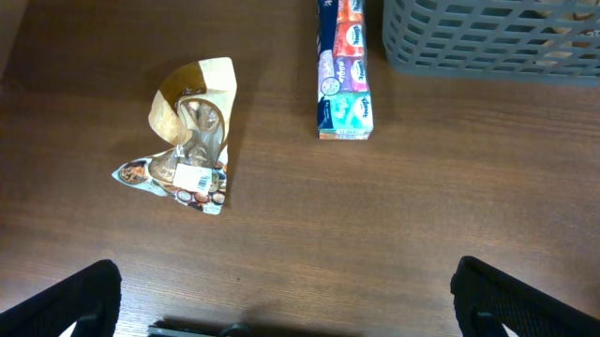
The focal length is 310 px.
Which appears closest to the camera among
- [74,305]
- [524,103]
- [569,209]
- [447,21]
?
[74,305]

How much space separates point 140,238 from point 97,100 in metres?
0.24

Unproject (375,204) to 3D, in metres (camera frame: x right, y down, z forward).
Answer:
(0.105, 0.050, 0.428)

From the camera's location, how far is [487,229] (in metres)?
0.41

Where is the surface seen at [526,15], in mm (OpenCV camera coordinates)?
(228, -156, 305)

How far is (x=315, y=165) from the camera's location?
44.5 centimetres

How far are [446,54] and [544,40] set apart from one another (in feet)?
0.33

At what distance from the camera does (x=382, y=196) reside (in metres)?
0.43

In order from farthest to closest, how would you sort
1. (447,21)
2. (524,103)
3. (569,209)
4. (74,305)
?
(524,103)
(569,209)
(447,21)
(74,305)

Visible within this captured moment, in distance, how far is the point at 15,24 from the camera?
1.751ft

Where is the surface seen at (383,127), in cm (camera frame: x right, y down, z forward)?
(12.3, -6.1, 45.2)

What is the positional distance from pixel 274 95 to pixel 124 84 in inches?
9.84

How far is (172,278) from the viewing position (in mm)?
422

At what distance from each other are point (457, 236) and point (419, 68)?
24.2 centimetres

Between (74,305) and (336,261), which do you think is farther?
(336,261)

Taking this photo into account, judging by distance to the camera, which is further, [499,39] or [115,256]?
[115,256]

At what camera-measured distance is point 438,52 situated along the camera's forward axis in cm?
38.4

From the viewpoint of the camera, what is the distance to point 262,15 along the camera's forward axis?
50.8 cm

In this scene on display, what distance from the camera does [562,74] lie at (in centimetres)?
41.0

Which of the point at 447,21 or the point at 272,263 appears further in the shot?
the point at 272,263

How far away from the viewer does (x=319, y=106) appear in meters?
0.41

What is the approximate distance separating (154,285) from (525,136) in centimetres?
57.0

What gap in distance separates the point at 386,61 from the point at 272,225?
307mm
